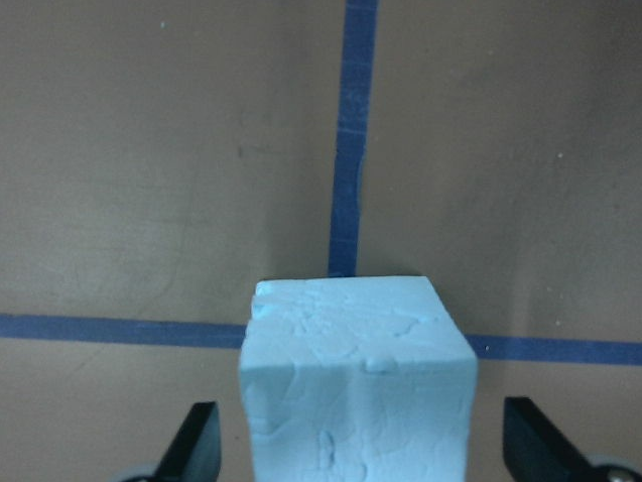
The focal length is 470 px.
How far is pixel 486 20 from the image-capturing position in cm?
14.6

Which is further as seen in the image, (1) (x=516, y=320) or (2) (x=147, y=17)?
(1) (x=516, y=320)

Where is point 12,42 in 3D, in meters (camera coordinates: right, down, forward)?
(-0.096, -0.062, 0.145)

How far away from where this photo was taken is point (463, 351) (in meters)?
0.117

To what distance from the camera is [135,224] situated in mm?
162

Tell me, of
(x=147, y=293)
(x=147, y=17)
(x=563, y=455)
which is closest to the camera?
(x=563, y=455)

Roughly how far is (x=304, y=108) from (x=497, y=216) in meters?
0.076

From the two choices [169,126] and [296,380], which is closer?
[296,380]

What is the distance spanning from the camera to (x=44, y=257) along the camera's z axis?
16.5 cm

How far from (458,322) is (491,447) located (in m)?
0.059

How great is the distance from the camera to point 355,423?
0.384 ft

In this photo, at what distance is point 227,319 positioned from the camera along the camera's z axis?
0.173 metres

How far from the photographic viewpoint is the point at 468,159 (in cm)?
15.8

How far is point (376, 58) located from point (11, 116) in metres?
0.119

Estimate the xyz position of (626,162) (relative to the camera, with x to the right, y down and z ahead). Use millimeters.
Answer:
(105, -27, 160)

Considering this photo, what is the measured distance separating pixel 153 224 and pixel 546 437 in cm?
13.5

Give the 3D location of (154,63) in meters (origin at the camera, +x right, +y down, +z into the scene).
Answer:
(-0.052, -0.056, 0.148)

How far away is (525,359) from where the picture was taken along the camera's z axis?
180 millimetres

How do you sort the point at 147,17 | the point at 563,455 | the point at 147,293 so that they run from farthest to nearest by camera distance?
the point at 147,293, the point at 147,17, the point at 563,455

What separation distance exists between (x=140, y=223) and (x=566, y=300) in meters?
0.157

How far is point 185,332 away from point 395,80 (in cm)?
11.5

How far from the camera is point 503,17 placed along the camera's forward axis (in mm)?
146

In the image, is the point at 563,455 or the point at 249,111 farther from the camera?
the point at 249,111
